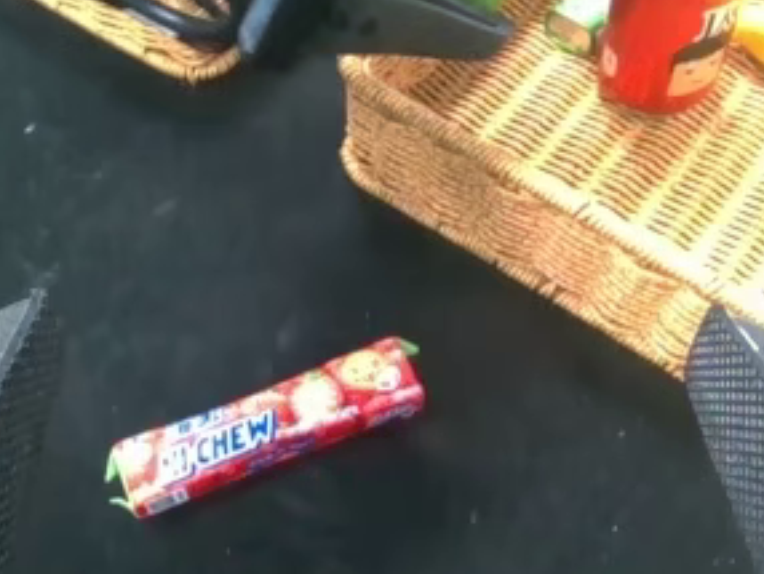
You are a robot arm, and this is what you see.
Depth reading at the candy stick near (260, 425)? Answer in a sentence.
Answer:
The candy stick near (260, 425) has a depth from the camera of 0.348 metres.
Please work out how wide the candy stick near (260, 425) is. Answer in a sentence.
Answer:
The physical width of the candy stick near (260, 425) comes out to 0.029 metres.
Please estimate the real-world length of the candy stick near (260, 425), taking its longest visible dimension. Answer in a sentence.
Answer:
Along its longest axis, the candy stick near (260, 425) measures 0.128 metres.
